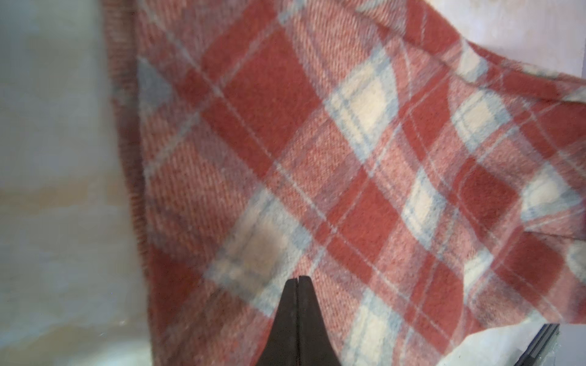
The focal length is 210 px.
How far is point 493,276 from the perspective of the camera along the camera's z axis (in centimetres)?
20.5

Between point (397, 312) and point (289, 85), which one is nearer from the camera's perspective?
point (289, 85)

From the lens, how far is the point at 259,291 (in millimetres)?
106

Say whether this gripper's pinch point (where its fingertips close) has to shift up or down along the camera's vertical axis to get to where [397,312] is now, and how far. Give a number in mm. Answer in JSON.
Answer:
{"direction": "down", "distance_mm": 42}

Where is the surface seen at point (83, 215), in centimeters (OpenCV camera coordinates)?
(-7.9, 1.4, 7.5)

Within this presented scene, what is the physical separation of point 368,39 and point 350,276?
0.424 ft

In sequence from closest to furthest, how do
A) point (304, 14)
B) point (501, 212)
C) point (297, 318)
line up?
point (297, 318)
point (304, 14)
point (501, 212)

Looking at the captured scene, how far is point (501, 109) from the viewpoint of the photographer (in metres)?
0.184

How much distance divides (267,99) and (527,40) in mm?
362

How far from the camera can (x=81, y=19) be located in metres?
0.069

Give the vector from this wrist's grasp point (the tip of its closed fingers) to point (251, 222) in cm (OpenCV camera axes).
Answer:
(-2.1, -2.9, 0.8)

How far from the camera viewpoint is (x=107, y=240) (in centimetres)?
7.9

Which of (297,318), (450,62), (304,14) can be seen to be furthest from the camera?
(450,62)

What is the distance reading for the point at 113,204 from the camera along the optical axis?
0.079 meters

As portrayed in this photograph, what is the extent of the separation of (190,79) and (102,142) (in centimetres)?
3.9

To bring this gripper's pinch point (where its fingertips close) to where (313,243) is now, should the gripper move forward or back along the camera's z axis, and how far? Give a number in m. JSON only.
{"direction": "forward", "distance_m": 0.025}

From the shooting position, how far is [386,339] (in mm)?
143

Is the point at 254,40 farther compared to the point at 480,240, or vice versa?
the point at 480,240

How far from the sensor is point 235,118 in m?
0.089

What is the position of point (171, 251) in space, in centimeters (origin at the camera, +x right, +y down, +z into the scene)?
(-5.4, 3.1, 8.8)

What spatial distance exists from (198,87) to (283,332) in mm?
87

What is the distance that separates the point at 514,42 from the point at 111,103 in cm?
37.2

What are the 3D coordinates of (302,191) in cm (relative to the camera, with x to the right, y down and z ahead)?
(0.4, 0.9, 11.1)

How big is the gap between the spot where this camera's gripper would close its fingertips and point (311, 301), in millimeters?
21

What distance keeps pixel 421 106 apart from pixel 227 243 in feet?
0.470

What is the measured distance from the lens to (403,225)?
0.478 ft

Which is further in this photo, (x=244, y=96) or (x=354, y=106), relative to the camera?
(x=354, y=106)
